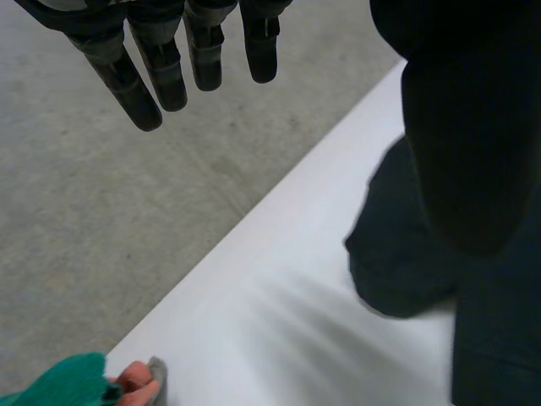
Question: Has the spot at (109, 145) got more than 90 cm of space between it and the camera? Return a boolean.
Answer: False

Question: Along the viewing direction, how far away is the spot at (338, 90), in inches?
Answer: 29.7 in

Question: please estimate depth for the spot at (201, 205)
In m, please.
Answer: 0.632 m

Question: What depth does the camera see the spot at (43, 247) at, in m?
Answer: 0.530 m

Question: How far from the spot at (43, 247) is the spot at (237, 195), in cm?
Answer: 33.9 cm

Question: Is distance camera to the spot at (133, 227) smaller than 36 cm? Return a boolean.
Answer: False

